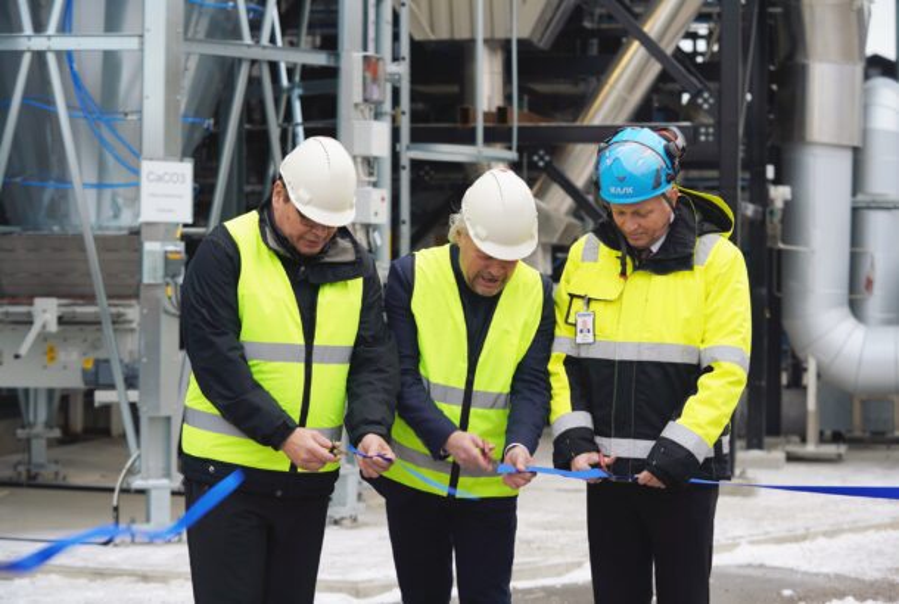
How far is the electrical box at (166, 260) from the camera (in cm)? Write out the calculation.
Endpoints: (141, 262), (185, 262)
Physical size ~ 23.6 cm
Size in the image = 185 - 141 = 44 px
Focal length ~ 1610 px
Distance from the camera = focal length * physical size / size in the image = 1610 * 23.6 / 44 = 863.5 cm
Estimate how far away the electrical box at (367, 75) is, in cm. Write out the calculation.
Endpoints: (369, 53), (369, 105)
Physical size ~ 30.1 cm
Size in the image = 105 - 53 = 52 px
Distance from the camera = focal length * physical size / size in the image = 1610 * 30.1 / 52 = 931.9 cm
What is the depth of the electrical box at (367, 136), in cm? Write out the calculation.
Endpoints: (350, 138), (390, 138)
Physical size ~ 23.4 cm
Size in the image = 390 - 350 = 40 px
Distance from the camera = focal length * physical size / size in the image = 1610 * 23.4 / 40 = 941.9 cm
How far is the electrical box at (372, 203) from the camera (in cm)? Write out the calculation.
Endpoints: (372, 186), (372, 224)
Physical size ~ 22.1 cm
Size in the image = 224 - 186 = 38 px
Distance from the camera = focal length * physical size / size in the image = 1610 * 22.1 / 38 = 936.3 cm
